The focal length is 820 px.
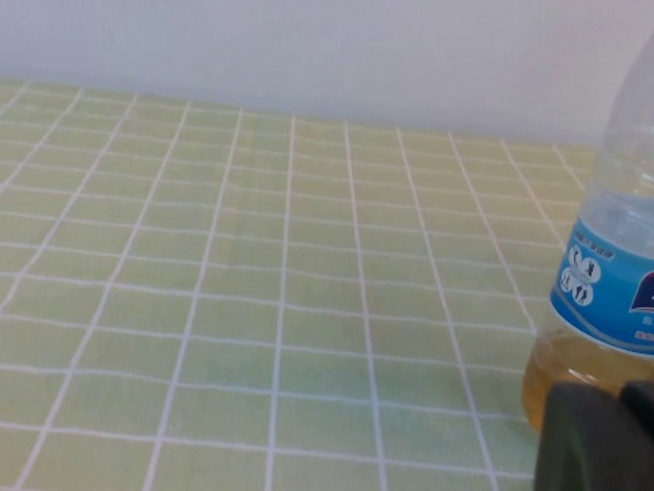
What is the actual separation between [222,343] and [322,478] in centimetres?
10.0

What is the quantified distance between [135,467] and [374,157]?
1.296 feet

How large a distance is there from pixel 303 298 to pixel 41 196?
0.20 metres

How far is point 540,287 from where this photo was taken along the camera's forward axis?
505mm

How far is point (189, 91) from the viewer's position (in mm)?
726

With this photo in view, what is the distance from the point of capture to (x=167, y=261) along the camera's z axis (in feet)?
1.55

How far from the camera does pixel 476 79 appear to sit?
724 mm

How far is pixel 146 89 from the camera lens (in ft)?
2.38

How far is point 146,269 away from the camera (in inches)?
18.14

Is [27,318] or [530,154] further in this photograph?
[530,154]

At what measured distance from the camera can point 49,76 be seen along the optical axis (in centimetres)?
71.9

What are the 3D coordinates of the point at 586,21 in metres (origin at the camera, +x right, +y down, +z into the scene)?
(0.215, -0.186, 0.701)

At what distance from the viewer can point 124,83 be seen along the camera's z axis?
28.44 inches

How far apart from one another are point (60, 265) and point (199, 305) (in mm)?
85

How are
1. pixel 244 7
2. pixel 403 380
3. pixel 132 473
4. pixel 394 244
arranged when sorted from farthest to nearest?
pixel 244 7
pixel 394 244
pixel 403 380
pixel 132 473

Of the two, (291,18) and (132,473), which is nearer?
(132,473)

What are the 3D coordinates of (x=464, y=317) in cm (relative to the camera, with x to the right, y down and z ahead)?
(7.7, 4.1, 46.2)

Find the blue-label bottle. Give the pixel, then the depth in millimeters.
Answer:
[647, 274], 320 millimeters
